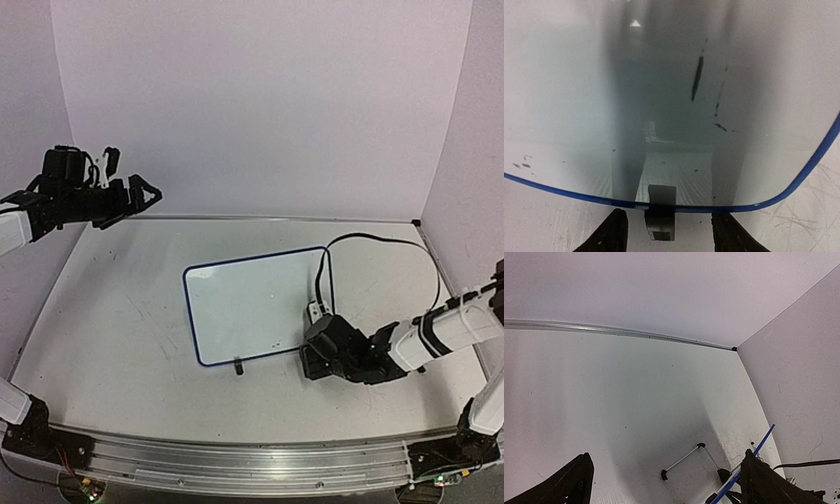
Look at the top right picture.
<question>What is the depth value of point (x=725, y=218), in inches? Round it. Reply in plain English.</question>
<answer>From the viewpoint of this photo, point (x=725, y=218) is 3 in away.</answer>
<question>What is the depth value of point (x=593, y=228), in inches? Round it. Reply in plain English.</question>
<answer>From the viewpoint of this photo, point (x=593, y=228) is 4 in away.</answer>
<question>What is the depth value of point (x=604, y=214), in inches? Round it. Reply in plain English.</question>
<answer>From the viewpoint of this photo, point (x=604, y=214) is 4 in away.</answer>
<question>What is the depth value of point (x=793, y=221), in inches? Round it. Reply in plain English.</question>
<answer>From the viewpoint of this photo, point (x=793, y=221) is 4 in away.</answer>
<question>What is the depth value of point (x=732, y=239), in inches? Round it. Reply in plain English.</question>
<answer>From the viewpoint of this photo, point (x=732, y=239) is 3 in away.</answer>
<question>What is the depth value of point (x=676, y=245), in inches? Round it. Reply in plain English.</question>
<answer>From the viewpoint of this photo, point (x=676, y=245) is 4 in away.</answer>
